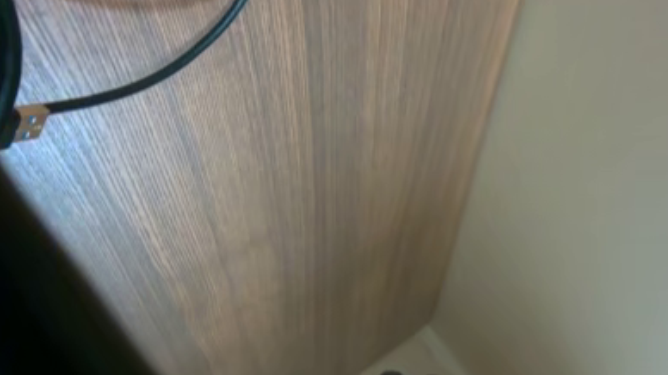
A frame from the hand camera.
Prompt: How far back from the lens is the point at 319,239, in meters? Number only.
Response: 0.591

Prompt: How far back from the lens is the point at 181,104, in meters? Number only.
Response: 0.375

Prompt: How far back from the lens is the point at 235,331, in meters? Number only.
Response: 0.620

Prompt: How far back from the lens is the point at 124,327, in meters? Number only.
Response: 0.499

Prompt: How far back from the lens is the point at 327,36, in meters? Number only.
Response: 0.404

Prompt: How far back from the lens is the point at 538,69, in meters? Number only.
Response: 0.530

